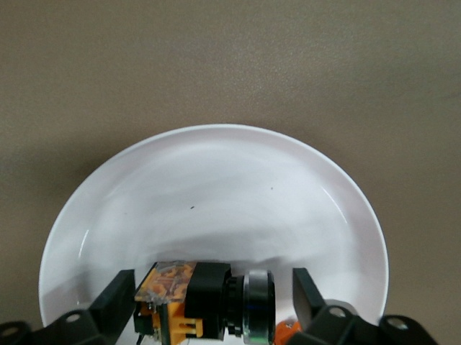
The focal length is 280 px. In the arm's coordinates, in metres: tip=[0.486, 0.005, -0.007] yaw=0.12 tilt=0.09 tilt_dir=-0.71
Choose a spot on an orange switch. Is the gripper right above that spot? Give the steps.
Orange switch: pixel (205, 302)
Spot straight below the gripper: (213, 274)
Error right in the picture ≈ -0.003 m
Error up in the picture ≈ 0.006 m, ignoring height (the point only appears below the landing spot because of the viewpoint)
Picture right, in the arm's axes = (cos(yaw), sin(yaw)) = (cos(0.12), sin(0.12)) = (0.993, 0.120)
Picture up, in the arm's axes = (-sin(yaw), cos(yaw)) = (-0.120, 0.993)
Move = error right × picture right + error up × picture up = -0.003 × (0.993, 0.120) + 0.006 × (-0.120, 0.993) = (-0.004, 0.006) m
New position = tip + move = (0.486, 0.005) + (-0.004, 0.006) = (0.482, 0.011) m
Length of the move = √((-0.004)² + 0.006²) = 0.007 m
Lined up (within 0.02 m)? 0.007 < 0.02, so yes
